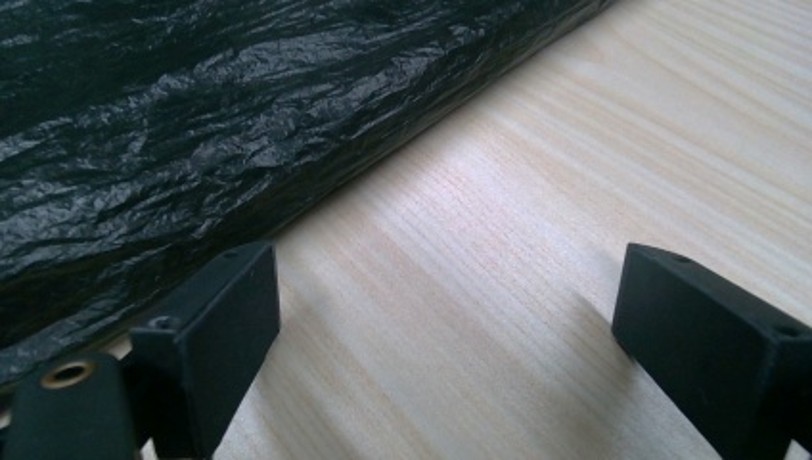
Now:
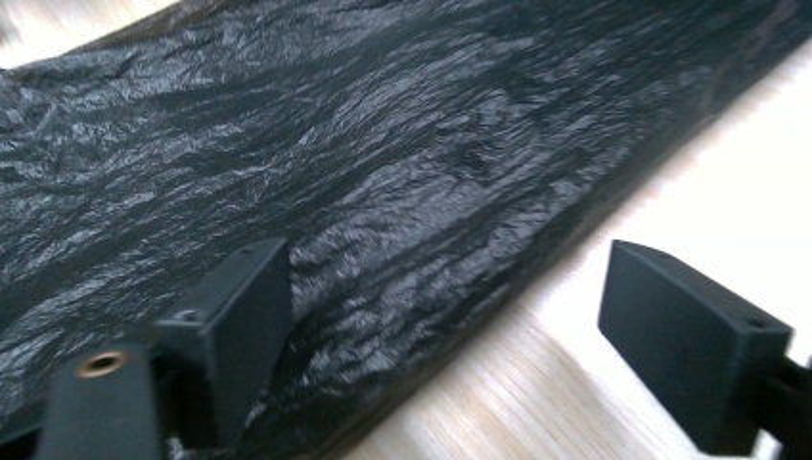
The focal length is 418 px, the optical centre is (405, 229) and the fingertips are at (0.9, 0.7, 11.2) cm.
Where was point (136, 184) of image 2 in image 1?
[18, 27]
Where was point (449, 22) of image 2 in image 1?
out of view
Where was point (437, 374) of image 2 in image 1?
[332, 200]
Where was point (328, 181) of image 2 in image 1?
[233, 29]
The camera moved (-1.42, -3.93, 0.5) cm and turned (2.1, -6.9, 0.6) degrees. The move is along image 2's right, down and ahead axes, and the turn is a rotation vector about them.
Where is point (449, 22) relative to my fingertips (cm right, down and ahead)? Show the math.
In image 1: out of view, so can't triangulate
Estimated depth ≈ 18.5 cm
Right of the camera = (x − centre x) × depth / focal length = (449 − 405) × 18.5 / 418 = 1.9 cm
Down from the camera = (y − centre y) × depth / focal length = (22 − 229) × 18.5 / 418 = -9.2 cm
From the fingertips = (right, down, depth) − fingertips = (1.9, -9.2, 18.5) − (0.9, 0.7, 11.2) = (1.0, -9.9, 7.3) cm
Would the fingertips close on that exact spot? no
